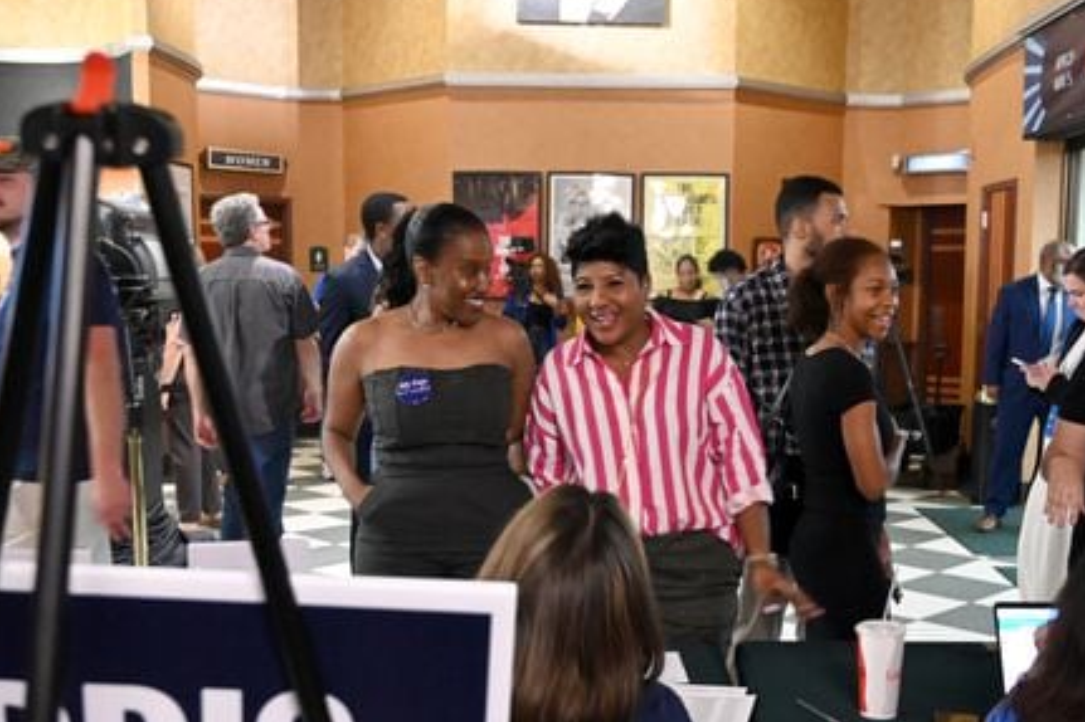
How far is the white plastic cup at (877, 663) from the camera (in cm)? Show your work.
Opposite edges: (880, 619), (880, 721)
Physical size ≈ 16.8 cm
Size in the image = 721 − 619 = 102 px
Focal length ≈ 1280 px
Distance from the camera = focal length × physical size / size in the image = 1280 × 16.8 / 102 = 210.8 cm
